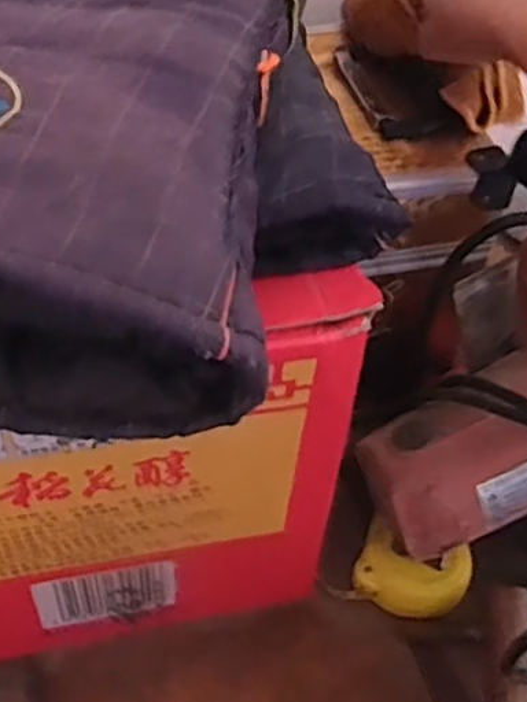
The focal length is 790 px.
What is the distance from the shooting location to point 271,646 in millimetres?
484

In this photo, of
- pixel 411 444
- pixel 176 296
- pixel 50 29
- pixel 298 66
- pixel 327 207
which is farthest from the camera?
pixel 411 444

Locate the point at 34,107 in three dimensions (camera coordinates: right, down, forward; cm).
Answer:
(-7.9, -8.4, 26.5)

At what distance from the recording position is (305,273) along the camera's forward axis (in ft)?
1.120

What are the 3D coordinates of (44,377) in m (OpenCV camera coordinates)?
(-0.076, 0.009, 0.267)

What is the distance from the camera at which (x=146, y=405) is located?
0.270 meters

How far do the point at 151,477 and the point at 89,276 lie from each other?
0.508 ft

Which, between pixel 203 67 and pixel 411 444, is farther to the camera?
pixel 411 444

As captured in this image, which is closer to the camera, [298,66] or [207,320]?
[207,320]

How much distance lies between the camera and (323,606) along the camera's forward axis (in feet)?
1.647

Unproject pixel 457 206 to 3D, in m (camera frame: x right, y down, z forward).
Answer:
(0.113, -0.085, 0.471)

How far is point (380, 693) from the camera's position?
0.474 metres

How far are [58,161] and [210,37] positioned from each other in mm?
90

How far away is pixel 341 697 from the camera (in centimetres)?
47.0

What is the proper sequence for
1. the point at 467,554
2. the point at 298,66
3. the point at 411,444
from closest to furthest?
the point at 298,66, the point at 411,444, the point at 467,554

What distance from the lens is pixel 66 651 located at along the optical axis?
475mm

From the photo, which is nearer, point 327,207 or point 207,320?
point 207,320

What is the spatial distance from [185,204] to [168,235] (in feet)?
0.048

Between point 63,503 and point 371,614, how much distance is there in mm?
233

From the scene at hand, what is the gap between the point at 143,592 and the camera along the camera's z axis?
0.454 meters

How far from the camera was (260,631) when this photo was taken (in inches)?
19.27

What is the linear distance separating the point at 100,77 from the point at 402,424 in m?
0.262

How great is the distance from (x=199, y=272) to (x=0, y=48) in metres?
0.119
